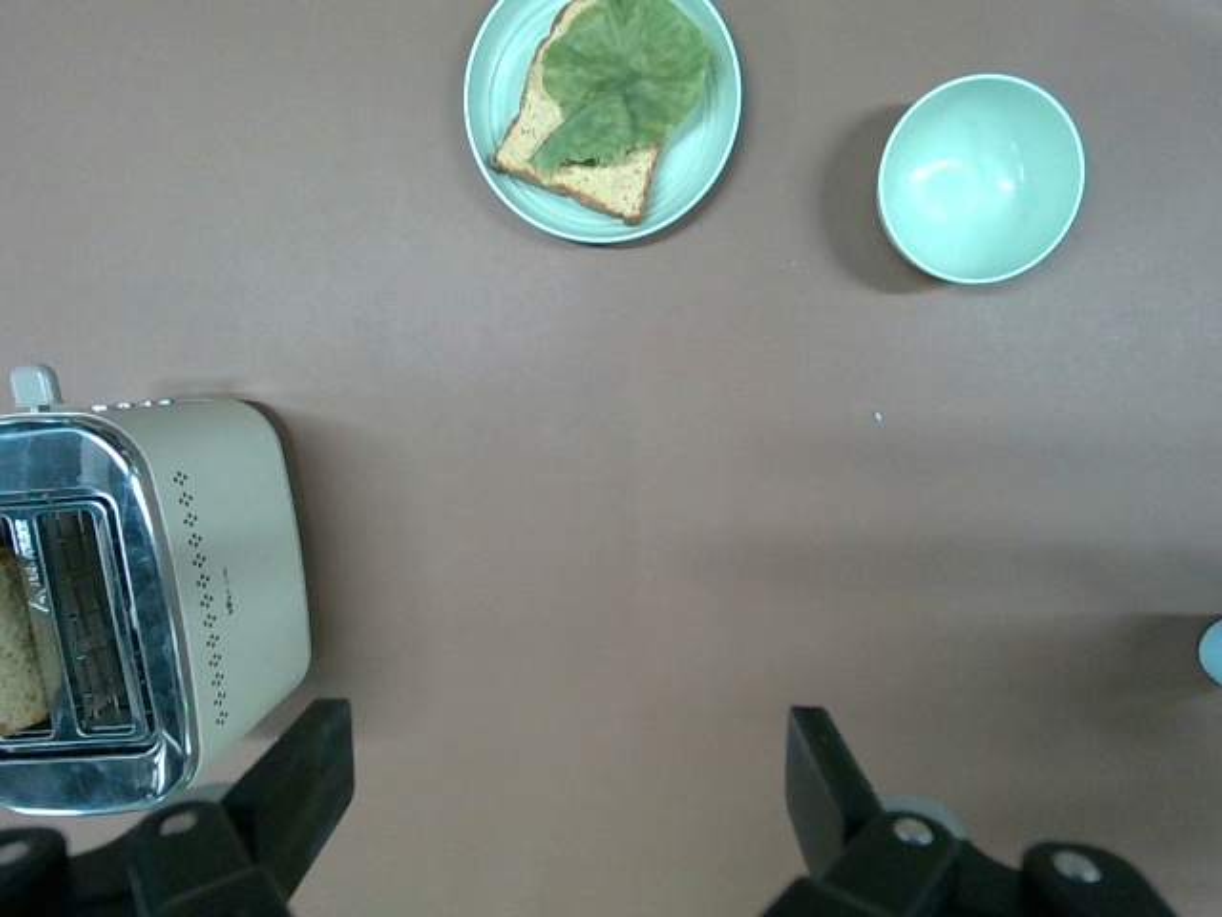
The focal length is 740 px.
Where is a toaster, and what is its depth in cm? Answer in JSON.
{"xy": [149, 545], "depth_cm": 42.9}
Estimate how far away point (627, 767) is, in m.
0.621
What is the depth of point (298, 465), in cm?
59.9
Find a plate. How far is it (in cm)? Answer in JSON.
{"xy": [722, 100], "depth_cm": 52.8}
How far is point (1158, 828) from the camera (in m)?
0.604
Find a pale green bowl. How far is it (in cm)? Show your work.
Pixel: (982, 172)
Endpoints: (981, 75), (981, 281)
Size in pixels = 281 - 75 = 206 px
Actual size ≈ 13.6 cm
Distance = focal length · actual size / size in pixels = 740 · 13.6 / 206 = 48.9 cm
